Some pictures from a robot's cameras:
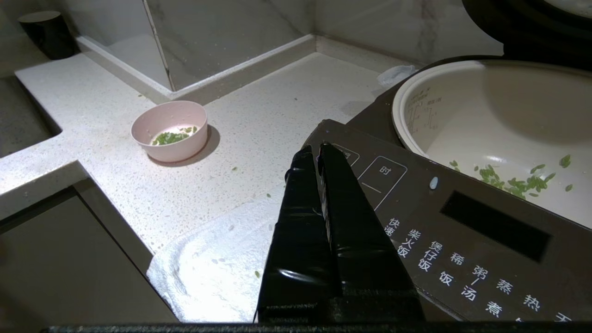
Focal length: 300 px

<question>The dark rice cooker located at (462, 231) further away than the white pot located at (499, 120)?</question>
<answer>no</answer>
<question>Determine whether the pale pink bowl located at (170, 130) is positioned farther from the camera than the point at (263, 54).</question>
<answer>no</answer>
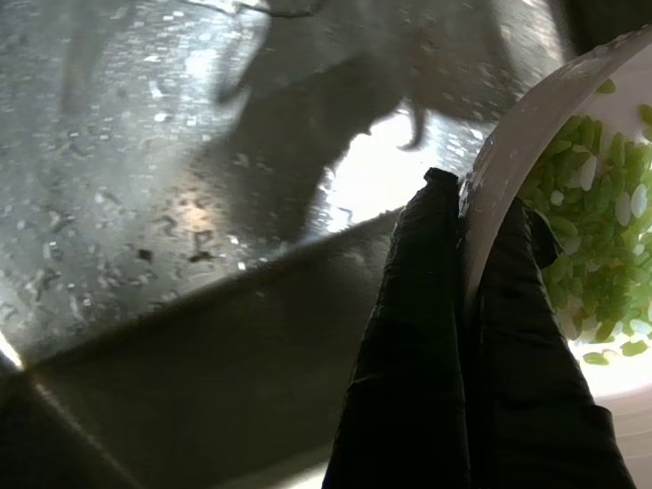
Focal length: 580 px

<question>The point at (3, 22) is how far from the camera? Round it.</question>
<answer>39 centimeters</answer>
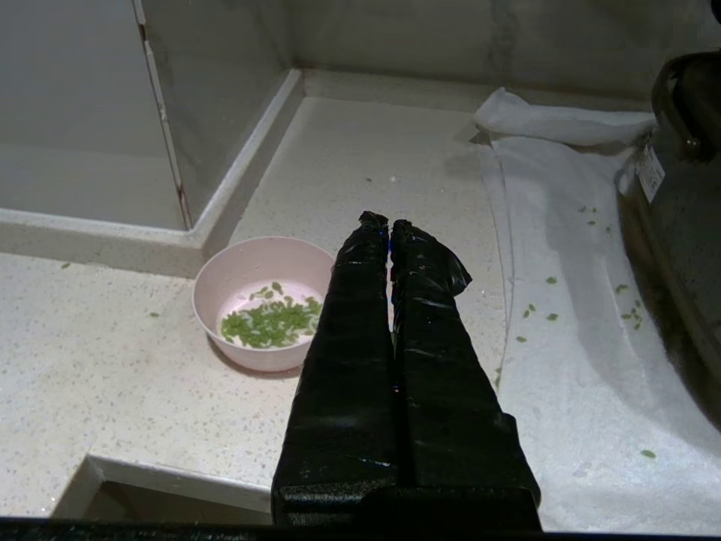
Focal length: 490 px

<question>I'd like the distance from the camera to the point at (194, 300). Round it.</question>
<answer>36 centimeters</answer>
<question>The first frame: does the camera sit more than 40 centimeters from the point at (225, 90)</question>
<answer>yes</answer>
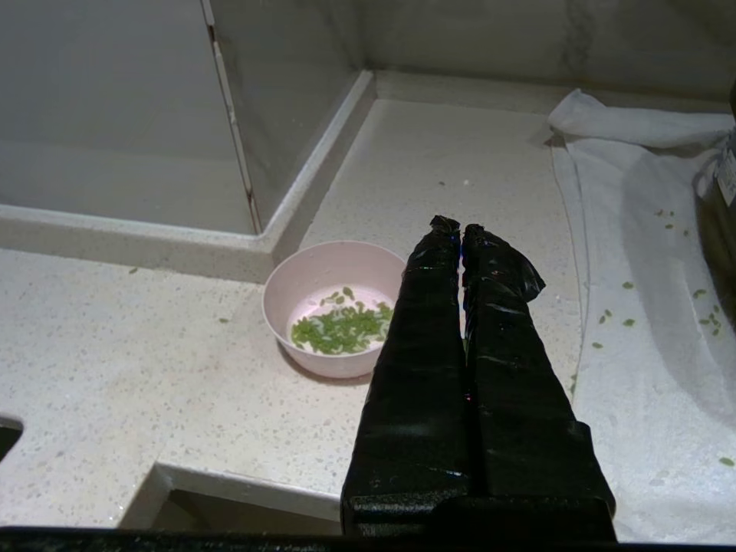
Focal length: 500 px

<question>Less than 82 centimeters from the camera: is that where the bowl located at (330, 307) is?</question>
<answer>yes</answer>
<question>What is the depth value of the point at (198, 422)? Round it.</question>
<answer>36 centimeters</answer>
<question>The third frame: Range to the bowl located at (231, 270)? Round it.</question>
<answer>41 centimeters</answer>
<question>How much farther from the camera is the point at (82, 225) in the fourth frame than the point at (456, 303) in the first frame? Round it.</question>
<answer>35 centimeters</answer>
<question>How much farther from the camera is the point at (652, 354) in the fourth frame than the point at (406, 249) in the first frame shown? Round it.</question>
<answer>24 centimeters</answer>
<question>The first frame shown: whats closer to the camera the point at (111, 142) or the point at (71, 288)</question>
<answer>the point at (111, 142)</answer>
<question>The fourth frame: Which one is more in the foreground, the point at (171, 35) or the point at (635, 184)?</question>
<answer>the point at (171, 35)</answer>
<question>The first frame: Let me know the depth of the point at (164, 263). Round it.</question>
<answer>33 centimeters</answer>
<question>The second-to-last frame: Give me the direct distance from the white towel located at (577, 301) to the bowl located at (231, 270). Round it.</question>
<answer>30 centimeters</answer>
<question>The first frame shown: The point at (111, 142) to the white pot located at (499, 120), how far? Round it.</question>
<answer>58 centimeters</answer>
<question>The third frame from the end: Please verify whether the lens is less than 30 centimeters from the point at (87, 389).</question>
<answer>no</answer>
